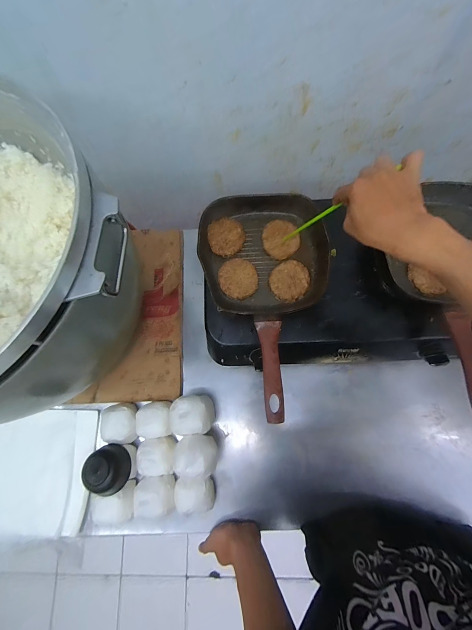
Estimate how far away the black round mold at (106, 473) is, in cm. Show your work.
Edges: (106, 445), (106, 496)
Physical size ≈ 10.2 cm
Size in pixels = 496 − 445 = 51 px
Focal length ≈ 290 px
Distance from the camera = focal length × physical size / size in pixels = 290 × 10.2 / 51 = 58.0 cm
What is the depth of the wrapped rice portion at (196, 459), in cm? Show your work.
Edges: (173, 456), (218, 456)
Physical size ≈ 8.7 cm
Size in pixels = 218 − 173 = 45 px
Distance from the camera = focal length × physical size / size in pixels = 290 × 8.7 / 45 = 56.1 cm
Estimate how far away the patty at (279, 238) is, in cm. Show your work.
Edges: (281, 219), (281, 261)
Physical size ≈ 8.3 cm
Size in pixels = 261 − 219 = 42 px
Distance from the camera = focal length × physical size / size in pixels = 290 × 8.3 / 42 = 57.3 cm
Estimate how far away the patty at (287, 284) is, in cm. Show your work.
Edges: (290, 259), (290, 303)
Physical size ≈ 8.4 cm
Size in pixels = 303 − 259 = 44 px
Distance from the camera = focal length × physical size / size in pixels = 290 × 8.4 / 44 = 55.4 cm
